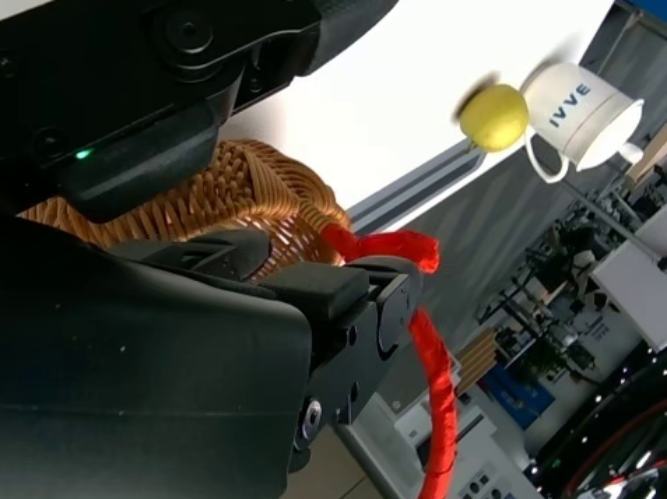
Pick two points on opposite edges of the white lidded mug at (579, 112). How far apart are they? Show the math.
Real size ≈ 11.1 cm
Opposite edges: (563, 63), (597, 164)
Size in the image = sqrt((597 - 563)^2 + (164 - 63)^2) = 107 px
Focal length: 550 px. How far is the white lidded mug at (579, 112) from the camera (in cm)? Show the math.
Distance = focal length * real size / size in the image = 550 * 11.1 / 107 = 57.1 cm
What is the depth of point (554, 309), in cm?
428.2
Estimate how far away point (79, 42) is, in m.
0.072
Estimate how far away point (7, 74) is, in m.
0.068
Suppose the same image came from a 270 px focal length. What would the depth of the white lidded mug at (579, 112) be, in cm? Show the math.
Distance = focal length * real size / size in the image = 270 * 11.1 / 107 = 28.0 cm
